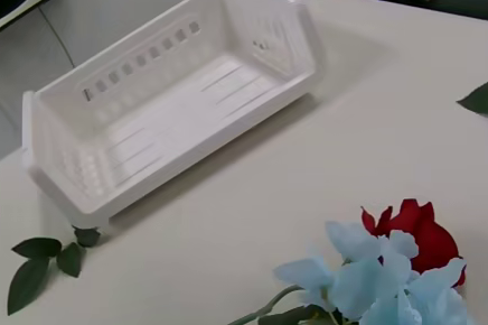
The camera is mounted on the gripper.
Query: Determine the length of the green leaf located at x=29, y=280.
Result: approx. 7.3 cm
